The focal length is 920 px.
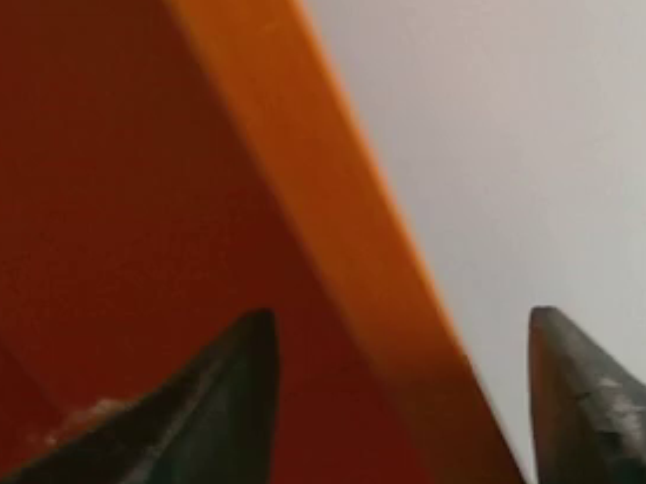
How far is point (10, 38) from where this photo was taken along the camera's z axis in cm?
28.7

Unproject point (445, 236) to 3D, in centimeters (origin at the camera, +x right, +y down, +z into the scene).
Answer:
(6.4, -0.3, 47.2)

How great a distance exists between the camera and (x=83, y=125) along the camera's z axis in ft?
0.987

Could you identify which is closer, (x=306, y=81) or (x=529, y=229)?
(x=306, y=81)

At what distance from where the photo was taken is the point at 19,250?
1.025 ft

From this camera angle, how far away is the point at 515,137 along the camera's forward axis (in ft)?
1.477

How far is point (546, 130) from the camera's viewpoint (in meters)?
0.450

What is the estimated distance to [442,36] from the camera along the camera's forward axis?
41.8 cm

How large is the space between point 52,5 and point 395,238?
0.694ft

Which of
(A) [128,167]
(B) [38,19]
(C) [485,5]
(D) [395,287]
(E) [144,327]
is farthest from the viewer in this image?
(C) [485,5]

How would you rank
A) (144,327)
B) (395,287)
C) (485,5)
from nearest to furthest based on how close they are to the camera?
(395,287) < (144,327) < (485,5)

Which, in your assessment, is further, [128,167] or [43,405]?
[43,405]

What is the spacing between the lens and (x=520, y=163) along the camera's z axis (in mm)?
458

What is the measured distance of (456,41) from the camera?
0.420 m

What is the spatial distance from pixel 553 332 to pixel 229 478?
5.6 cm

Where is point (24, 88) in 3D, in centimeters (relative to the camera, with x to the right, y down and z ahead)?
(-9.3, -4.8, 29.5)

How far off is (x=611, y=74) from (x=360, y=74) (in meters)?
0.127

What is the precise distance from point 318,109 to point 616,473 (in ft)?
0.151

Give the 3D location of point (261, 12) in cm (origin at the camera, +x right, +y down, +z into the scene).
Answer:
(-0.6, -2.2, 8.9)

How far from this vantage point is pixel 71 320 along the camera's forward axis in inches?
12.97

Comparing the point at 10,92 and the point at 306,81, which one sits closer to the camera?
the point at 306,81

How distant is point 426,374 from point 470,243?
0.369 meters

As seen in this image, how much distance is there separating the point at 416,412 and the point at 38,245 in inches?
8.72
